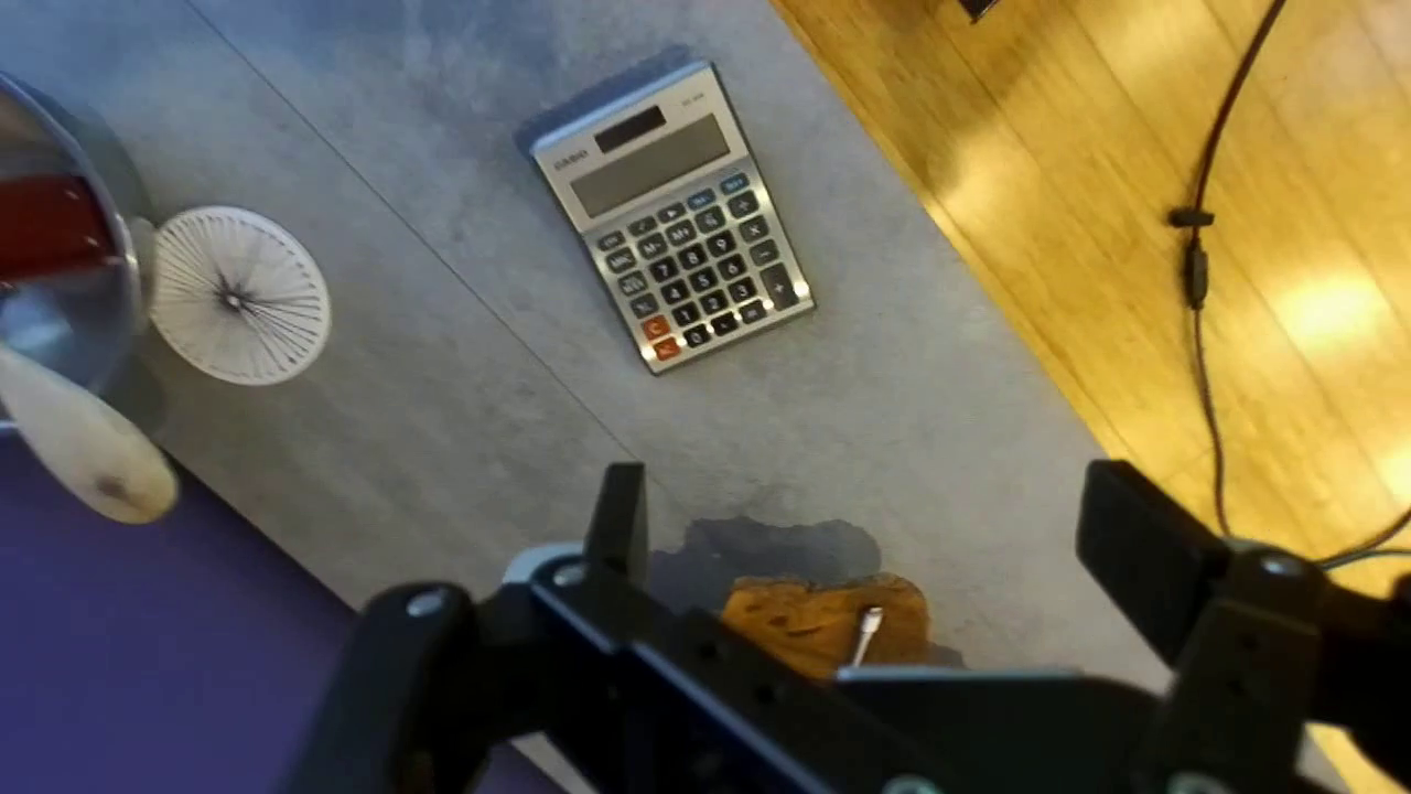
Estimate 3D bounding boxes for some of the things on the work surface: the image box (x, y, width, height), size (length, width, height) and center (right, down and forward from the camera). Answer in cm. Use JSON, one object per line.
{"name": "silver calculator", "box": [531, 62, 284, 312], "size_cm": [14.3, 10.2, 1.6], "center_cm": [-1.4, -9.4, 44.3]}

